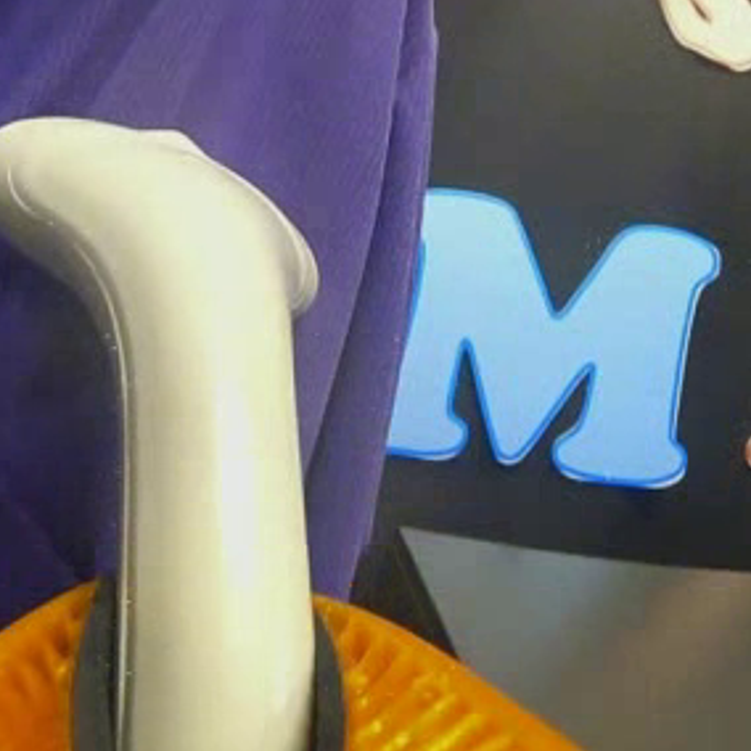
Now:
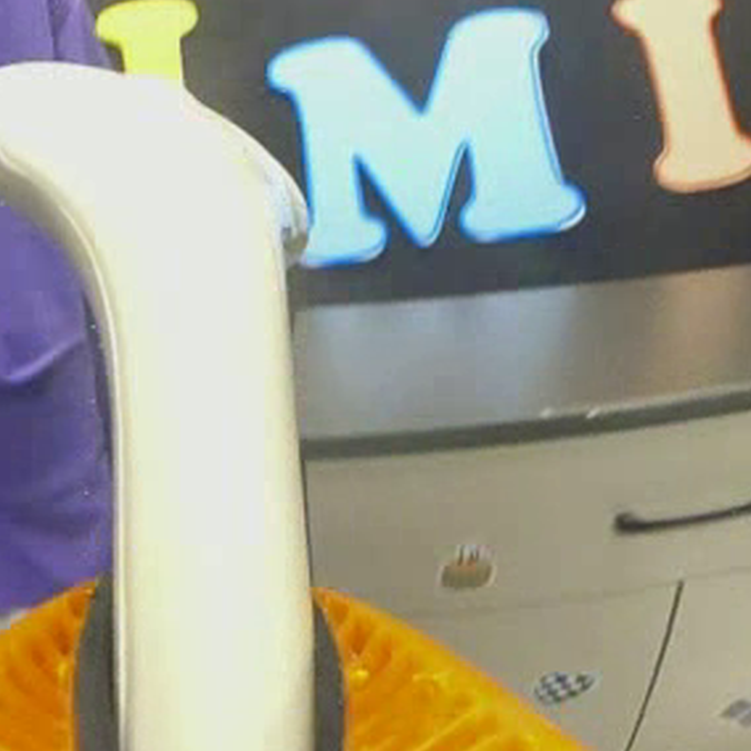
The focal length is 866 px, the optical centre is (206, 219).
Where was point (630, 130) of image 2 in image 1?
[743, 398]
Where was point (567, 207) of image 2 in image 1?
[667, 466]
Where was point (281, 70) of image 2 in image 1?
[428, 213]
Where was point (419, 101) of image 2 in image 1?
[557, 302]
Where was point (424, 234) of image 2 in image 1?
[509, 451]
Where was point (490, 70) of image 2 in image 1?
[646, 292]
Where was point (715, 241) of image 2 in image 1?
out of view
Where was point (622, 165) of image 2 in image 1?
[724, 432]
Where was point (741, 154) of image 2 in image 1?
out of view
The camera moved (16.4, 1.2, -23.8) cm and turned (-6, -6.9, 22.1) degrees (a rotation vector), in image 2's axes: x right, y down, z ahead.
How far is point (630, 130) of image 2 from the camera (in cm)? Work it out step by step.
In image 1: (743, 398)
Lens distortion: too large to triangulate
Depth by eye: about 94.8 cm
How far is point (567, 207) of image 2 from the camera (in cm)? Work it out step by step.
In image 1: (667, 466)
Lens distortion: too large to triangulate
Depth by eye: about 94.6 cm
